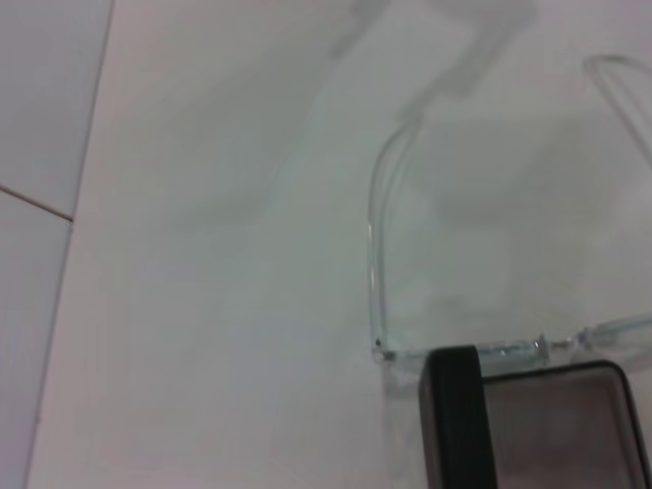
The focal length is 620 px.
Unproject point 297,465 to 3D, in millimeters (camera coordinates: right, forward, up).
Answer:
(-10, 307, -107)

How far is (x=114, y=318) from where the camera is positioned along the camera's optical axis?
0.409m

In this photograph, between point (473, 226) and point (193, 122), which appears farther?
point (193, 122)

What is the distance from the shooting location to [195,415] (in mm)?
351

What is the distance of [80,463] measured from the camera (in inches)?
15.03

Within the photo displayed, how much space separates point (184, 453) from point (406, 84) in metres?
0.240

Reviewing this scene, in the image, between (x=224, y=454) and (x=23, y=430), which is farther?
(x=23, y=430)

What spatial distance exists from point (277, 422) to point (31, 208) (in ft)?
0.757

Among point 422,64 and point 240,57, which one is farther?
point 240,57

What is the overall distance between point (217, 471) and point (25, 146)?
253 mm

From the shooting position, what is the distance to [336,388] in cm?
31.0

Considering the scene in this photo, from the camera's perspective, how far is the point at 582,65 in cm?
30.0

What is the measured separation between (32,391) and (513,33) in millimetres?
362

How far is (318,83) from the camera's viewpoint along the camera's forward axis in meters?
0.384

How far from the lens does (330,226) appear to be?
344 mm

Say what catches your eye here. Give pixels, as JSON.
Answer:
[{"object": "clear glasses", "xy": [373, 265]}, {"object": "black glasses case", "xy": [550, 427]}]

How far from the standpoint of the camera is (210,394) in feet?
1.147

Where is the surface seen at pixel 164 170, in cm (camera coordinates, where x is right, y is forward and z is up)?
(-10.7, 43.2, 5.3)
